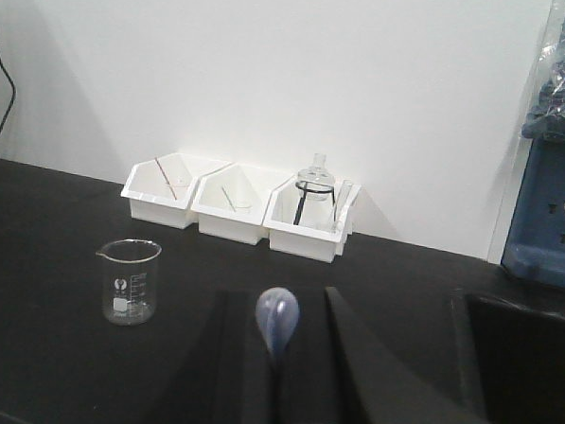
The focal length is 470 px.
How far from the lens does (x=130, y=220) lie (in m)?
1.013

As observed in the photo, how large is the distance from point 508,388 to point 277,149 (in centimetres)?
67.5

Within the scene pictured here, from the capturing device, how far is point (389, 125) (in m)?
1.023

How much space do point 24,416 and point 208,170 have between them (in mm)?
756

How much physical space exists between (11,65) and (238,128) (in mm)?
680

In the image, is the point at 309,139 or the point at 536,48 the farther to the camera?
the point at 309,139

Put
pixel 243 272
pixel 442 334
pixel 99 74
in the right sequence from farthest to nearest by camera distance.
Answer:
pixel 99 74 > pixel 243 272 > pixel 442 334

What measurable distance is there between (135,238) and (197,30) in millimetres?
515

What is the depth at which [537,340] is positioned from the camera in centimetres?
83.5

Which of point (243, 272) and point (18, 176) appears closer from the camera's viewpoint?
point (243, 272)

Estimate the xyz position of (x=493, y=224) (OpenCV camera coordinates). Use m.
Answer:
(0.451, 0.027, 1.015)

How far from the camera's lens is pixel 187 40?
1106mm

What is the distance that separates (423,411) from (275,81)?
105.2cm

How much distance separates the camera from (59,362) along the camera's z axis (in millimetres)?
561

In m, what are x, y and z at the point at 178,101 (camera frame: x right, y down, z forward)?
(-0.259, -0.275, 1.155)

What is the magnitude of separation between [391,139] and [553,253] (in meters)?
0.395

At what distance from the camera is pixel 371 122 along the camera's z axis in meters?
1.033

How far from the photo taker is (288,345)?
0.099m

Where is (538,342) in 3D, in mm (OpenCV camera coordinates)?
(446, 227, 835)

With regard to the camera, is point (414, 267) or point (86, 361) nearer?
point (86, 361)

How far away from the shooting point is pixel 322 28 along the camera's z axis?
101.1 cm

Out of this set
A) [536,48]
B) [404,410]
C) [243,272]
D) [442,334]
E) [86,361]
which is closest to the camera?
[404,410]

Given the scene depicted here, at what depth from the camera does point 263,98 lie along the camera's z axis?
3.576ft
